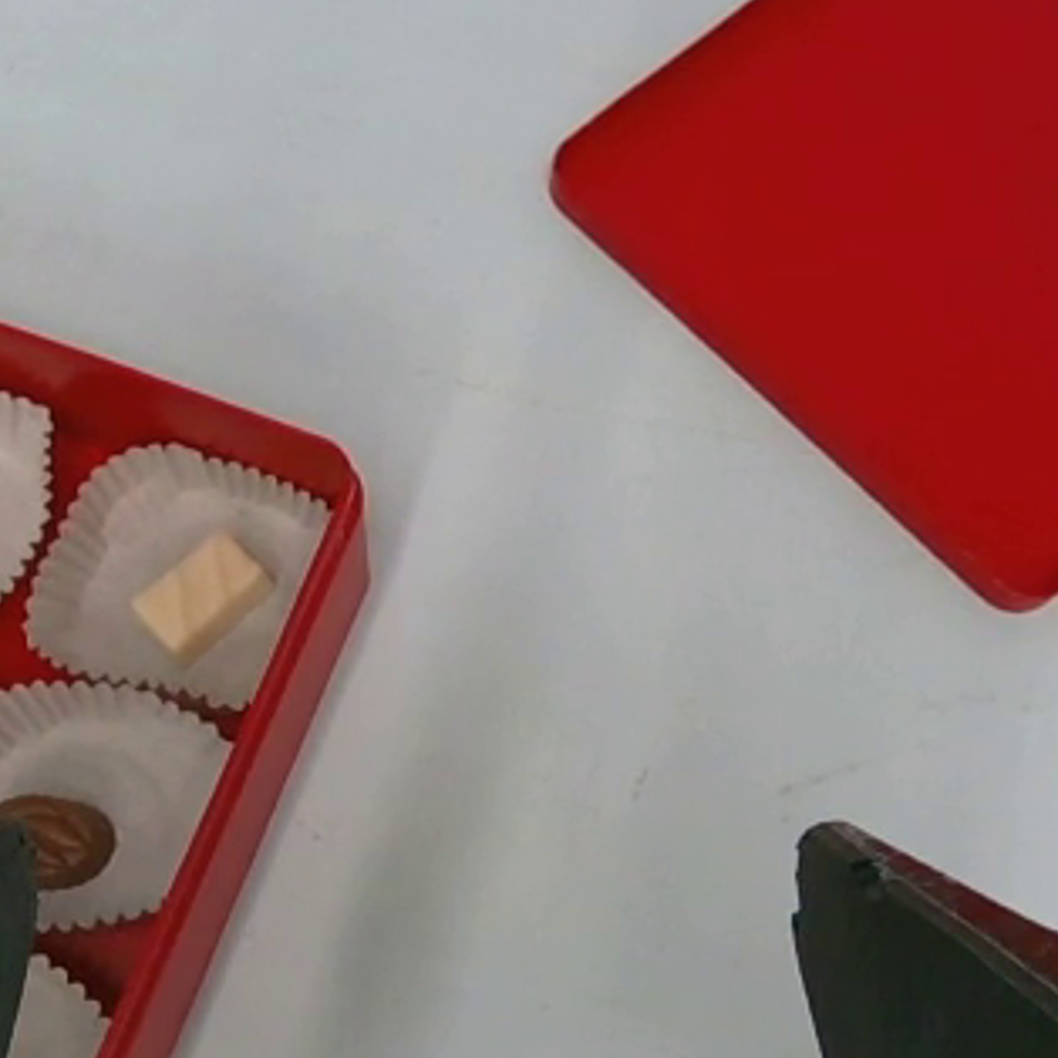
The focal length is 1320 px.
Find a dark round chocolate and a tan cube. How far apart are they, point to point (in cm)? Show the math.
Dark round chocolate: at (72, 833), depth ≈ 33.4 cm
Tan cube: at (190, 608), depth ≈ 35.3 cm
Offset across the image ≈ 6.4 cm
Depth offset = 35.3 - 33.4 = 1.9 cm
Total distance = √(offset across the image² + depth offset²) = √(6.4² + 1.9²) = 6.7 cm
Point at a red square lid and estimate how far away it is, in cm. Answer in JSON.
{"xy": [1022, 183], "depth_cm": 41.0}
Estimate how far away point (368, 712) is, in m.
0.363
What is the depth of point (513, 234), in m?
0.407
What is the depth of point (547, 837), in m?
0.353
